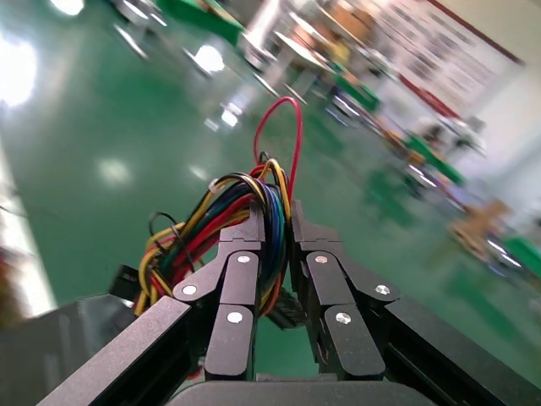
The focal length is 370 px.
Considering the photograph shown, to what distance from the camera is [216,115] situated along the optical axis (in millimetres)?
3550

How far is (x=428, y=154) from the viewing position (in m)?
5.586

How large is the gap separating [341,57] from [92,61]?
3936 millimetres

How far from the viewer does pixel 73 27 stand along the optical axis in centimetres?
303.0

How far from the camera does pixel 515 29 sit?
4.912 metres

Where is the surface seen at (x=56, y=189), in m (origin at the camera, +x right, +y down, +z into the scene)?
(-1.021, -0.062, 1.698)

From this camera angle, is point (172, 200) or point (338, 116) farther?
point (338, 116)

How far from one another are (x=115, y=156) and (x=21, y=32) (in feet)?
4.163

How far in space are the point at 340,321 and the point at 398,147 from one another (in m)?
6.042

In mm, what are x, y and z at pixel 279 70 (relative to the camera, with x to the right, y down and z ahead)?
(127, -1992, 5586)

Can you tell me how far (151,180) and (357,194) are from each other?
2.742 m

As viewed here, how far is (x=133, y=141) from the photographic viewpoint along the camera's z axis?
2.372m

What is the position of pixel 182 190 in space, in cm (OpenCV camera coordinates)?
(-56.1, -7.7, 231.3)

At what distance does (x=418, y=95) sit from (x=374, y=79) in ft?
2.270

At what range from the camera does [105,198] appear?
1.852 m

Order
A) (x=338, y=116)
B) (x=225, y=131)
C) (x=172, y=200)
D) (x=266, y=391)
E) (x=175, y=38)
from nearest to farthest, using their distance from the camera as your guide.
(x=266, y=391)
(x=172, y=200)
(x=225, y=131)
(x=175, y=38)
(x=338, y=116)

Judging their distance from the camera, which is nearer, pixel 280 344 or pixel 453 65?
pixel 280 344

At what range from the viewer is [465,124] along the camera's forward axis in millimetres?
5340

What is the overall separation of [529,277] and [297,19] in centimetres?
446.2

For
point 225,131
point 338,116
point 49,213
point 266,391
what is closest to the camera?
point 266,391

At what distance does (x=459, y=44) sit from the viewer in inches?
205.37

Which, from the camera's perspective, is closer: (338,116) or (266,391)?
(266,391)

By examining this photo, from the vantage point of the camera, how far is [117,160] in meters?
2.140
